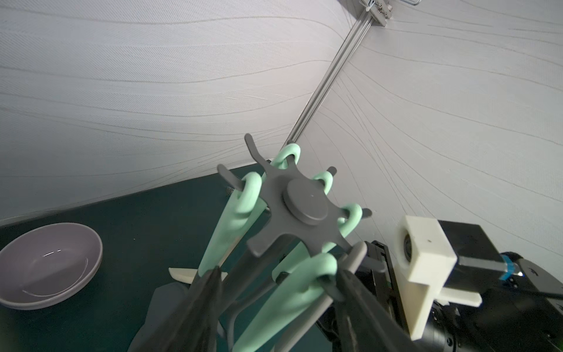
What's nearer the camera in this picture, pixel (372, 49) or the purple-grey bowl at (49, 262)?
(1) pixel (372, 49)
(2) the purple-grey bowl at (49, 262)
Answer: (2)
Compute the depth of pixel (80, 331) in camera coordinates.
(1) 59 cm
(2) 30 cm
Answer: (2)
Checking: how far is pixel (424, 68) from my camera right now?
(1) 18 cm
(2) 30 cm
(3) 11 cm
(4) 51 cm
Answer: (4)
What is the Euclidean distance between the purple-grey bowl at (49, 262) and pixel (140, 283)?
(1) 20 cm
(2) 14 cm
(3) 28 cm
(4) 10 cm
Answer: (2)
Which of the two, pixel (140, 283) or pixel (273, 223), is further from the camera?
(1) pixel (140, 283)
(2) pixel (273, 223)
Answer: (1)
